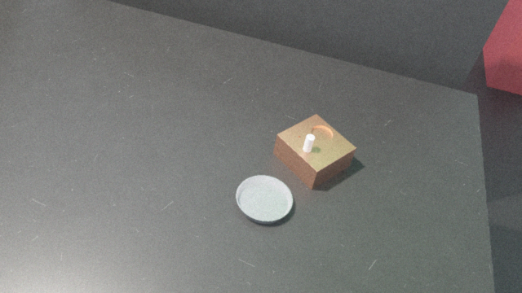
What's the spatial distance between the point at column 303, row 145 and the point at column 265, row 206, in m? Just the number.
0.135
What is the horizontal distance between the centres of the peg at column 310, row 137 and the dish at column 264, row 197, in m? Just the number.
0.115
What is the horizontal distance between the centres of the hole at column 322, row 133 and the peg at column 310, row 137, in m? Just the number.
0.055
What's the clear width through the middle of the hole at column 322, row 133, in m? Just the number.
0.042
